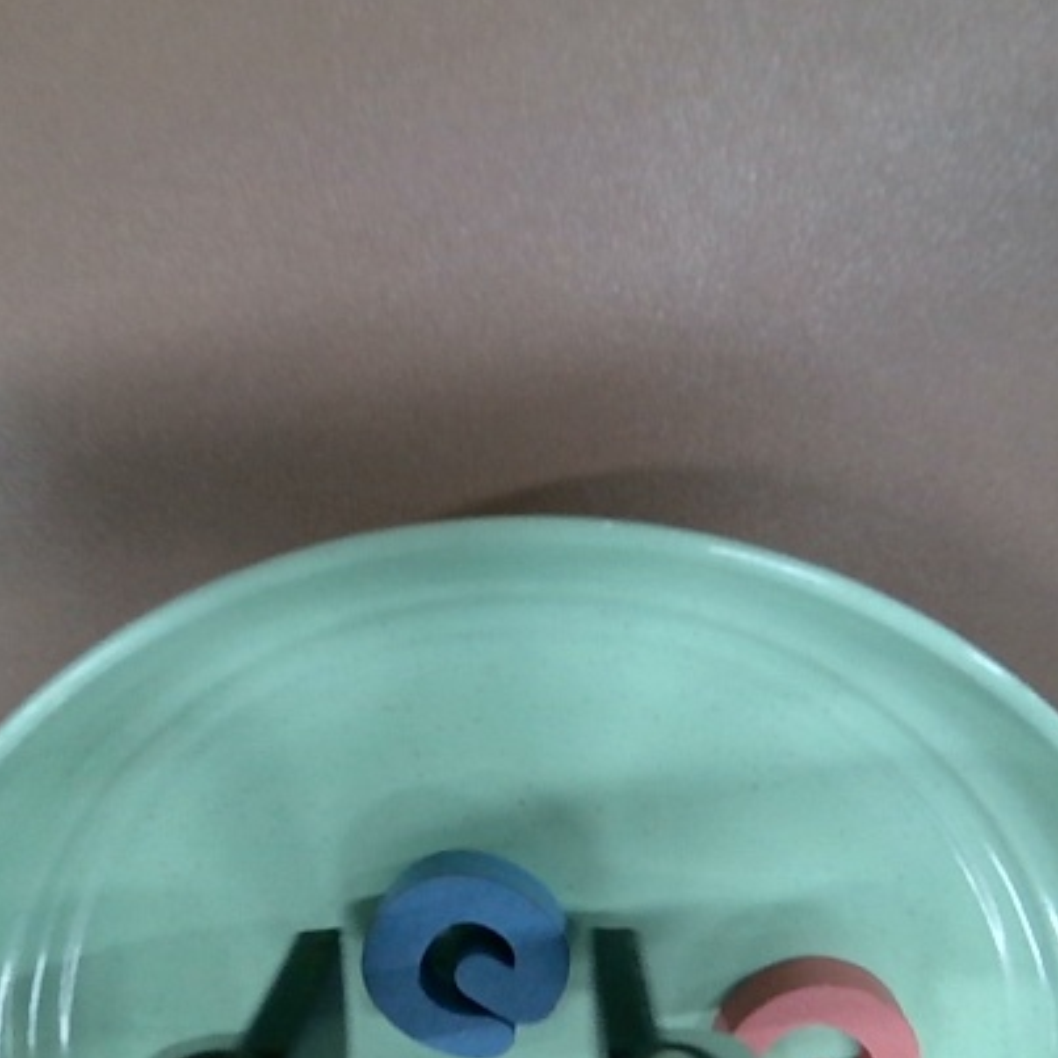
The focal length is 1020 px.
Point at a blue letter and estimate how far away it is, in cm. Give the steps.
Pixel: (465, 959)
Endpoints: (393, 1026), (540, 879)
Apparent span = √((540 - 393)² + (1026 - 879)²) = 208 px
Physical span ≈ 3.1 cm
Depth = focal length × physical span / apparent span = 1020 × 3.1 / 208 = 15.2 cm
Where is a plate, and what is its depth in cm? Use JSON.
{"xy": [552, 686], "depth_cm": 15.0}
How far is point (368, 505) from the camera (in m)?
0.149
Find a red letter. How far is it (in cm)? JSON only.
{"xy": [812, 1014], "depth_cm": 15.7}
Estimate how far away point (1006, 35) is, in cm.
12.9
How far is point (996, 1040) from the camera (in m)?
0.161
